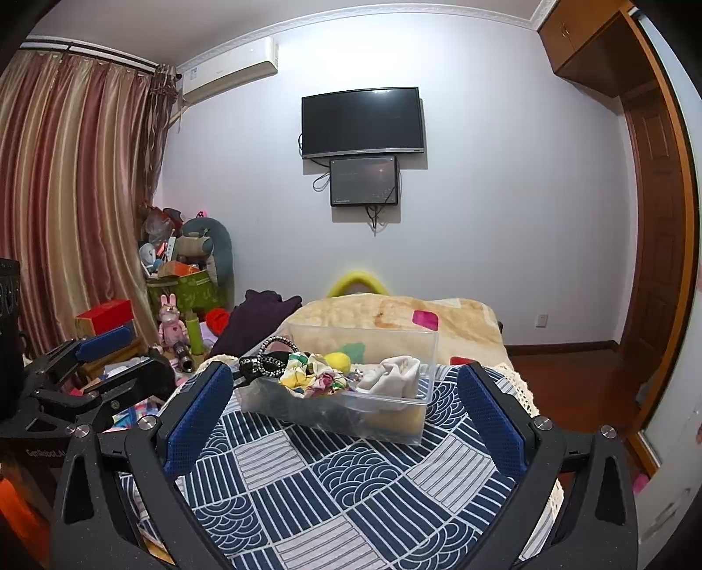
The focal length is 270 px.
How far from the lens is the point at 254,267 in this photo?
1.844 meters

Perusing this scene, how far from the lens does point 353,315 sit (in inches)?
34.36

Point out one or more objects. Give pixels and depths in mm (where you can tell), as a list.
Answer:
- black beaded band [263,362]
- clear plastic bin [395,421]
- yellow ball [338,362]
- white cloth [395,377]: 256 mm
- blue-and-white patterned cloth [307,482]: 230 mm
- beige blanket [395,316]: 847 mm

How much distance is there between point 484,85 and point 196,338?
2166 millimetres

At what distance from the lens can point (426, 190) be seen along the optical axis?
146.9 cm

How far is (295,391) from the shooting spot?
25.5cm

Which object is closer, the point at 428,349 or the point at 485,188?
the point at 428,349

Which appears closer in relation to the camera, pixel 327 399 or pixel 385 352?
pixel 327 399

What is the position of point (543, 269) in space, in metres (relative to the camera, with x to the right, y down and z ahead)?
(1.301, -0.139, 1.405)

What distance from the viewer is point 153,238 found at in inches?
66.22

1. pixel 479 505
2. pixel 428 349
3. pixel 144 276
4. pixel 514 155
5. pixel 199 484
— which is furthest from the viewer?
pixel 144 276

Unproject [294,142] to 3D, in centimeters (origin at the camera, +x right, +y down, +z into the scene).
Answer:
(-31.4, -96.0, 155.3)

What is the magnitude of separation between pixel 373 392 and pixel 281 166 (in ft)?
5.535

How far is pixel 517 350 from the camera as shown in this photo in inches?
61.94

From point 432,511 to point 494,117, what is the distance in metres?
1.866

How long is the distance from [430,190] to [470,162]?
32.0 cm

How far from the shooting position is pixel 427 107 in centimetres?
132.0

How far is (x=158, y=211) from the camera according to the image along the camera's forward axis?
166.6cm
